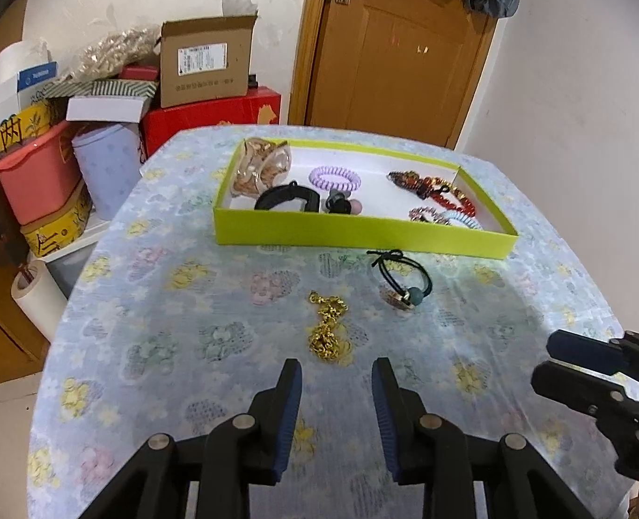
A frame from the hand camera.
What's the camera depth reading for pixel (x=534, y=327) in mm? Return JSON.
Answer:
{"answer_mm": 195}
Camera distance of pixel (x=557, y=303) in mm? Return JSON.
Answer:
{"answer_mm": 223}
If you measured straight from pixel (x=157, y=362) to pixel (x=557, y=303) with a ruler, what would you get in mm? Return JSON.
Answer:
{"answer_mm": 355}
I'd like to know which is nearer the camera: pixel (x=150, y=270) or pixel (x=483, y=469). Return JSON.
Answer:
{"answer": "pixel (x=483, y=469)"}
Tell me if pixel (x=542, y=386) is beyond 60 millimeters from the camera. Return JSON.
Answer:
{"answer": true}
